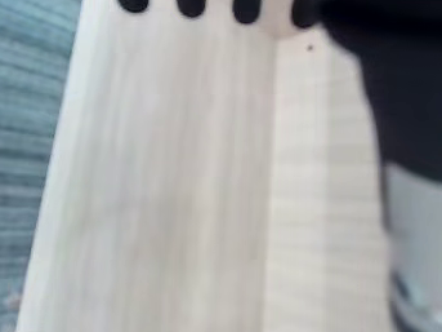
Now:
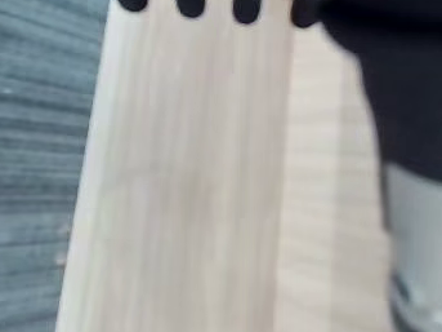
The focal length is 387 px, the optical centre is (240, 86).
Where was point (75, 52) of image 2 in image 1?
[33, 90]
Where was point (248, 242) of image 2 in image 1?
[228, 300]
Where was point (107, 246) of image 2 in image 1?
[62, 318]
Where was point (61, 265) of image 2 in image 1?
out of view
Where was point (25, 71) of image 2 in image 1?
out of view
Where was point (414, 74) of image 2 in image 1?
on the gripper
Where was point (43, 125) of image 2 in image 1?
out of view
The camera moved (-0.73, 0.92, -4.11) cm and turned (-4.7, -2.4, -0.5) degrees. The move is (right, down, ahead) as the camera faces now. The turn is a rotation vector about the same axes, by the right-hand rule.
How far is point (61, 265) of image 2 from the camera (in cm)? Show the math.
Same point in image 1: out of view, so can't triangulate
Depth ~ 46.6 cm
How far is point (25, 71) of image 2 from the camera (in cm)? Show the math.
Same point in image 1: out of view, so can't triangulate
Depth ~ 44.5 cm
